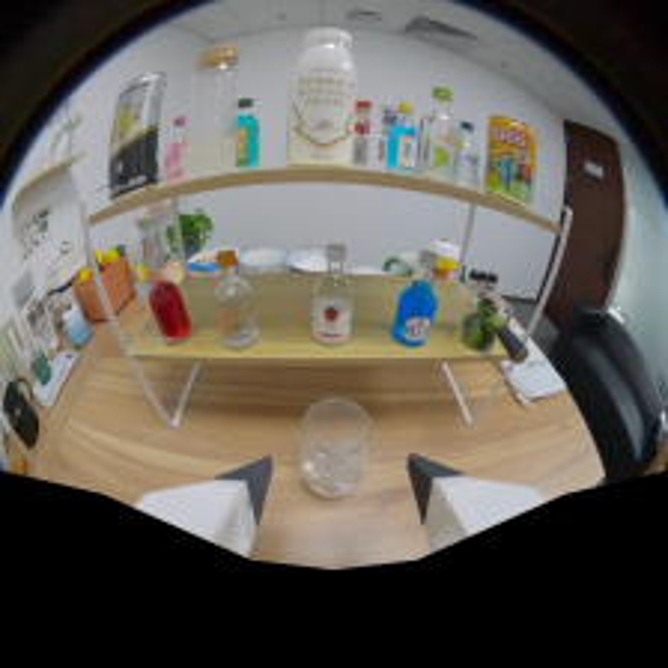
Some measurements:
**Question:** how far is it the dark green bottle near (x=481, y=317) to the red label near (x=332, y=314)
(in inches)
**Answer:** 6 inches

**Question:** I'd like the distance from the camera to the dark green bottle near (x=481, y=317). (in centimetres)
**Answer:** 25 centimetres

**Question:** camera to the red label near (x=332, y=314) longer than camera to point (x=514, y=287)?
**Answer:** No

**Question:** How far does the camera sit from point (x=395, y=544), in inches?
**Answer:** 9 inches

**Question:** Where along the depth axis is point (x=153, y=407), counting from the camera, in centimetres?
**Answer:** 36 centimetres

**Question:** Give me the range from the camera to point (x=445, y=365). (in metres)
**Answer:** 0.47 metres

